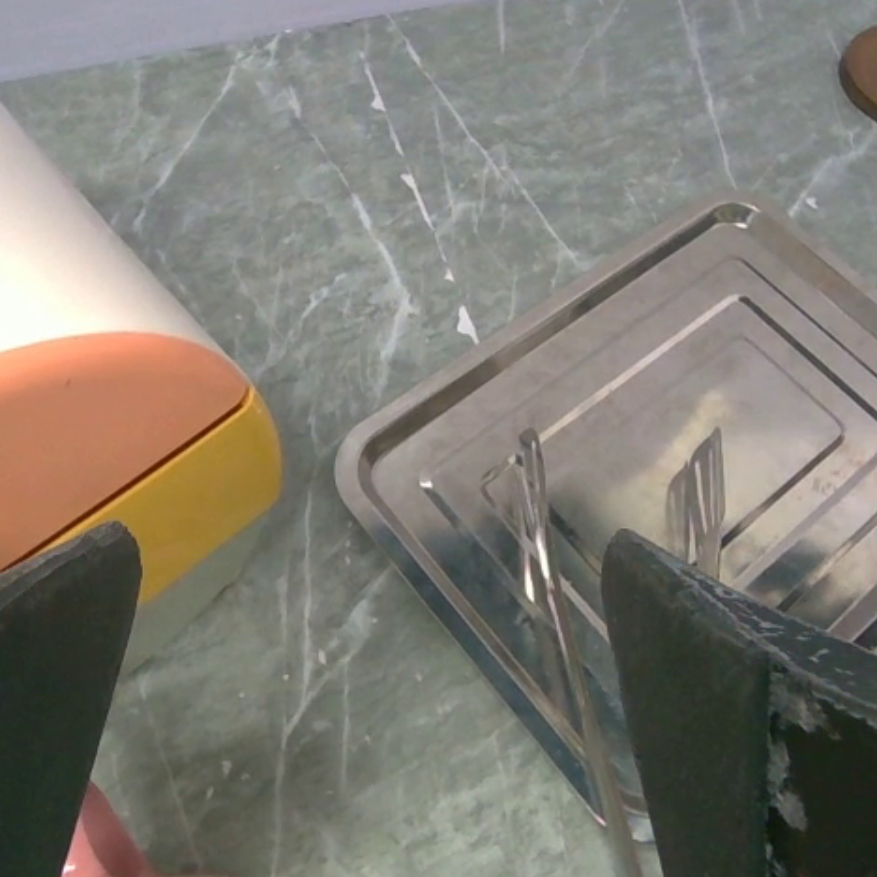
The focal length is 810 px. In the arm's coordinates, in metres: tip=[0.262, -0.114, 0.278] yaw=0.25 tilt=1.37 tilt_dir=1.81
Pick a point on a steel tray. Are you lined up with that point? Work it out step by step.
Steel tray: at (720, 330)
Where the gripper would land if lowered straight down: (363, 741)
Offset right in the picture ~ 0.212 m
Offset up in the picture ~ 0.242 m
Picture right, in the arm's axes = (cos(yaw), sin(yaw)) = (cos(0.25), sin(0.25)) = (0.969, 0.247)
Picture up, in the arm's axes = (-sin(yaw), cos(yaw)) = (-0.247, 0.969)
Move = offset right * picture right + offset up * picture up = 0.212 * (0.969, 0.247) + 0.242 * (-0.247, 0.969) = (0.146, 0.287) m
Goal = tip + move = (0.262, -0.114) + (0.146, 0.287) = (0.408, 0.173) m
Distance to move = sqrt(0.146**2 + 0.287**2) = 0.322 m
Lined up (within 0.02 m)? 0.322 >= 0.02, so no
